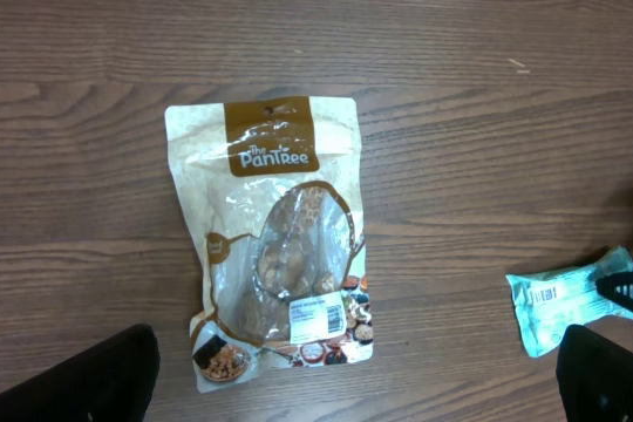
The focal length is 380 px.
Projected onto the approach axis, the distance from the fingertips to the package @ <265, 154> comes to 215 mm.
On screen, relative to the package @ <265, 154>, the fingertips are lower.
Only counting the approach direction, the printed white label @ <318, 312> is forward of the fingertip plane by 175 mm.
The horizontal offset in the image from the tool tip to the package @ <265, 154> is 67 mm left.
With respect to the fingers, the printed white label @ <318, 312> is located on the left.
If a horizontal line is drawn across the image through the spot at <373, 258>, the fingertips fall below it.
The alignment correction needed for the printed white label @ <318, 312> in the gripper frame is 28 mm left and 140 mm down.
